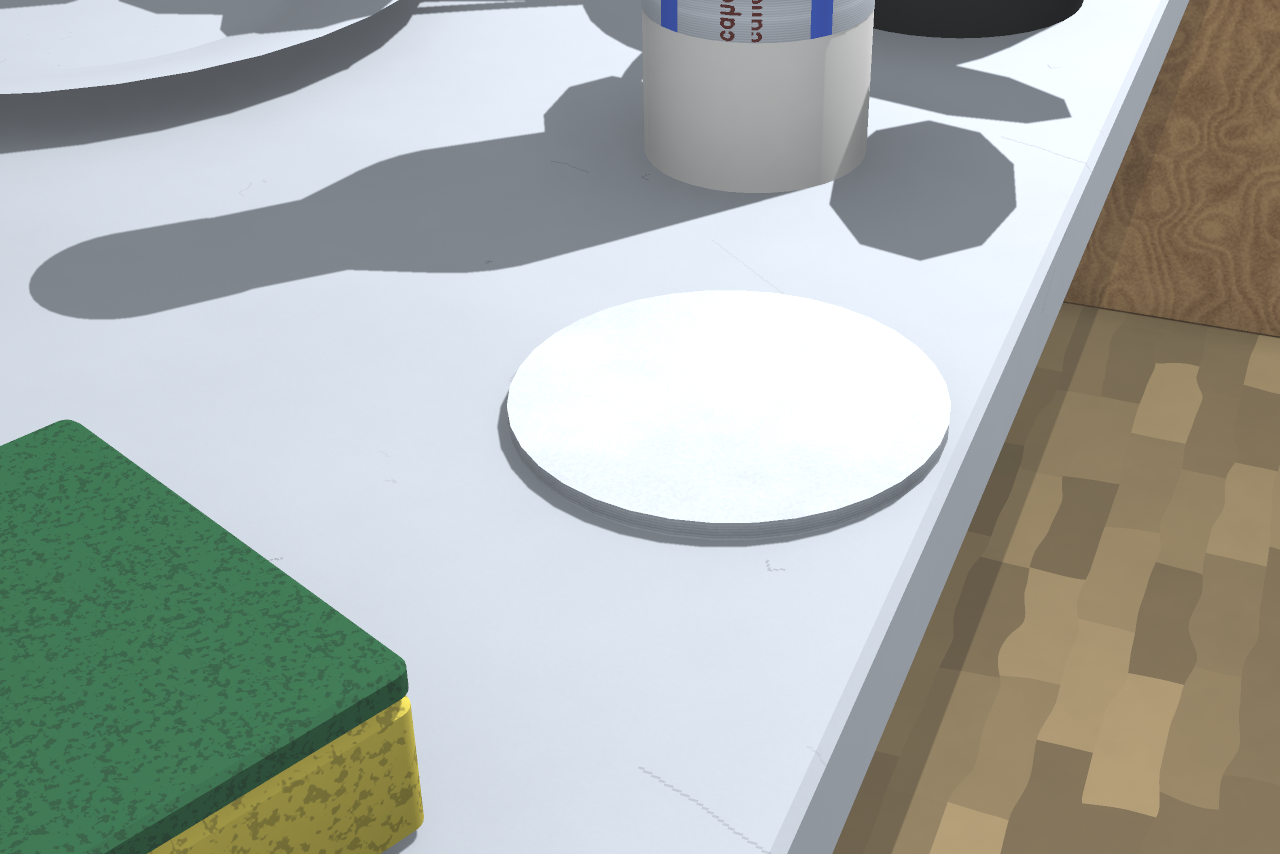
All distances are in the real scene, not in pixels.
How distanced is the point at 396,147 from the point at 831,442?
7.41 inches

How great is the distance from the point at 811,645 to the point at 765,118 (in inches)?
7.14

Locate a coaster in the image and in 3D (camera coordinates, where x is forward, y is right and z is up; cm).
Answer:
(728, 415), at (35.1, 1.8, 0.2)

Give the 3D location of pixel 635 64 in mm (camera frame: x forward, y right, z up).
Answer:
(526, -1, 109)

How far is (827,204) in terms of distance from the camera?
1.449 ft

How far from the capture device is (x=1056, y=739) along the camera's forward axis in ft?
4.221

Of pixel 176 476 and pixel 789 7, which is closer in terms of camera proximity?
pixel 176 476

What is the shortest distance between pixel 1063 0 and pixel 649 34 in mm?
166

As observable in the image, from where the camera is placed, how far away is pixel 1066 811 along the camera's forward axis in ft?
4.019

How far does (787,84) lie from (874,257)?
0.051 m

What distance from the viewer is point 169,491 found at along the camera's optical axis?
28.1cm

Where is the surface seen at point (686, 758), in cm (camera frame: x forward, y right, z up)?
(27.4, 0.7, -5.2)

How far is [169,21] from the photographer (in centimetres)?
55.4

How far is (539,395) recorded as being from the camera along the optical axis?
1.176 ft

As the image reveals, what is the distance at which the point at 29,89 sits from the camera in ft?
1.556

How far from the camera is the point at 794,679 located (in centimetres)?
28.9

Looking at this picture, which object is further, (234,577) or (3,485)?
(3,485)

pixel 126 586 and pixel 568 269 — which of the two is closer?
pixel 126 586
